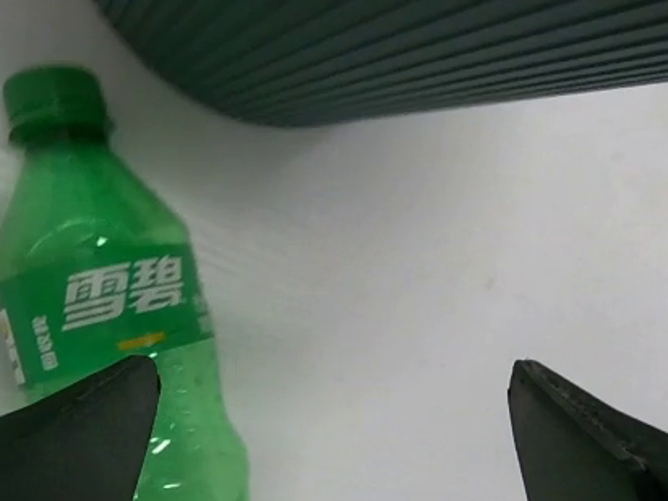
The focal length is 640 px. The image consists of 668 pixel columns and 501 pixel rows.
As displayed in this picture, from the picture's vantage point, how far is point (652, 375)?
1.300 ft

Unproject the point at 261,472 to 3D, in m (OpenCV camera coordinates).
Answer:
(-0.031, 0.094, 0.265)

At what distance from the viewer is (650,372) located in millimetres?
395

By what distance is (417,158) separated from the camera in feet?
0.990

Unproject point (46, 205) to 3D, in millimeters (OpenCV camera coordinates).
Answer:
(-84, -13, 190)

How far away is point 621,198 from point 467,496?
19.7cm

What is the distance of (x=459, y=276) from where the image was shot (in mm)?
316

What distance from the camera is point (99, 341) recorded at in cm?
17.7

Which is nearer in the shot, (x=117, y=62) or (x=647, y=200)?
(x=117, y=62)

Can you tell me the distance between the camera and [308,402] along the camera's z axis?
0.276 meters

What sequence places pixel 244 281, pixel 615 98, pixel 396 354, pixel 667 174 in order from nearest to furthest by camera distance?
pixel 244 281, pixel 396 354, pixel 615 98, pixel 667 174

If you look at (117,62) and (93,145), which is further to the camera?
(117,62)

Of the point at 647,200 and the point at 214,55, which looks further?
the point at 647,200

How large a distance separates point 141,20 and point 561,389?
16.5 cm

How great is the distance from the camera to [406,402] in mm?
301

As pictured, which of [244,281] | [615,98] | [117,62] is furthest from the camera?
[615,98]

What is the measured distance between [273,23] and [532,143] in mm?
224

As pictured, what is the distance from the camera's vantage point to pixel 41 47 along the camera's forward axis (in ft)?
0.731

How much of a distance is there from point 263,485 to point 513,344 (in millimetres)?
152

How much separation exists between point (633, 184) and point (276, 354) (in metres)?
0.249

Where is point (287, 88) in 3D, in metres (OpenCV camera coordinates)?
(-0.013, -0.046, 0.187)

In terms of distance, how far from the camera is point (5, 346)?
0.217m

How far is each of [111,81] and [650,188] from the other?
0.317 m
